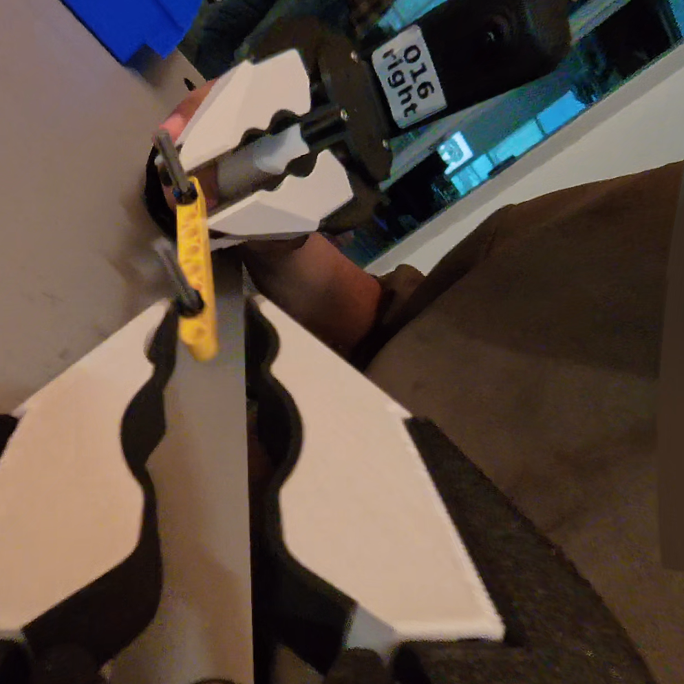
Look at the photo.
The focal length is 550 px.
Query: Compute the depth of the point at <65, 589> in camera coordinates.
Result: 60 mm
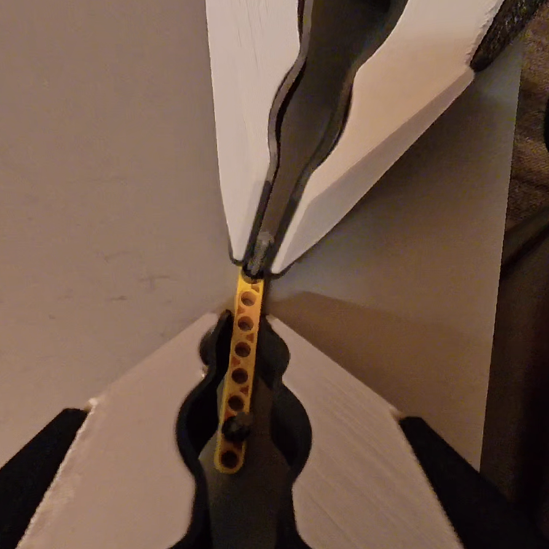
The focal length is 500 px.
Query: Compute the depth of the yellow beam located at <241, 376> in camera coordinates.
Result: 146 mm
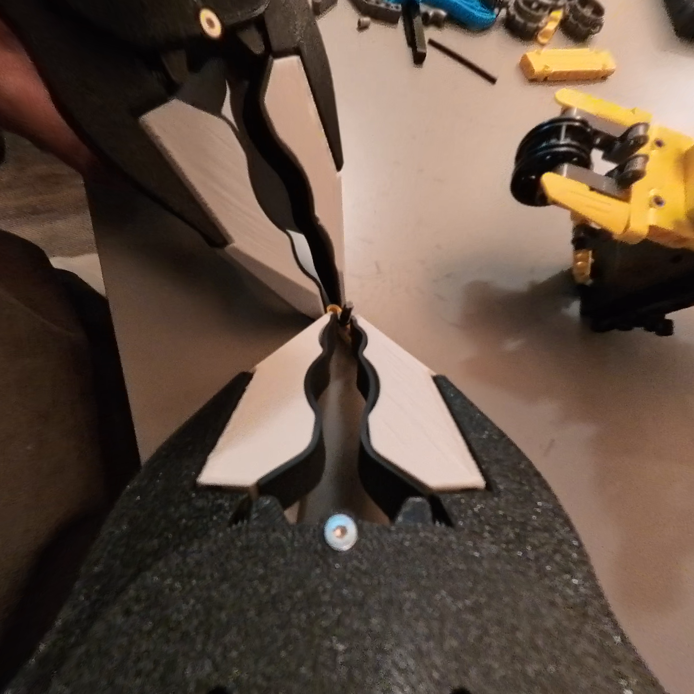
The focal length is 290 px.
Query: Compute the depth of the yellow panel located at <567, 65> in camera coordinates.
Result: 247 mm
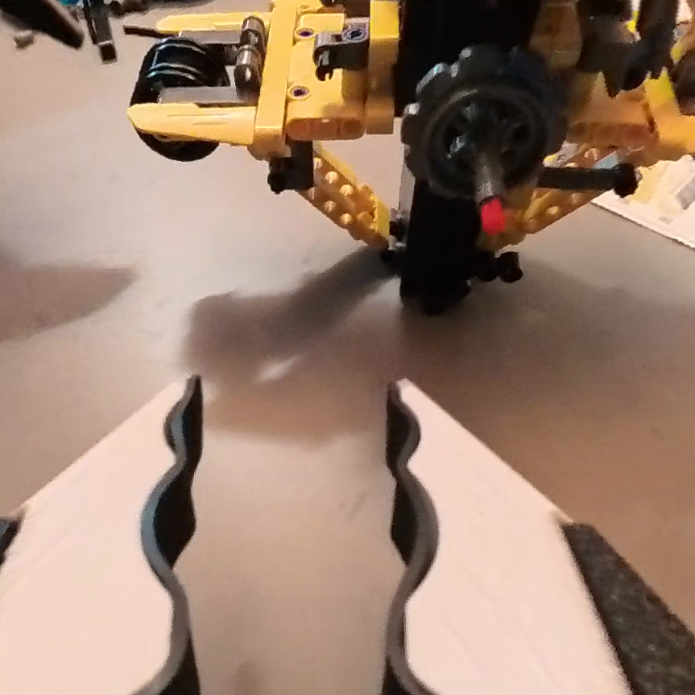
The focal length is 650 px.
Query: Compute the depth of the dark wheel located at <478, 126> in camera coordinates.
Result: 170 mm
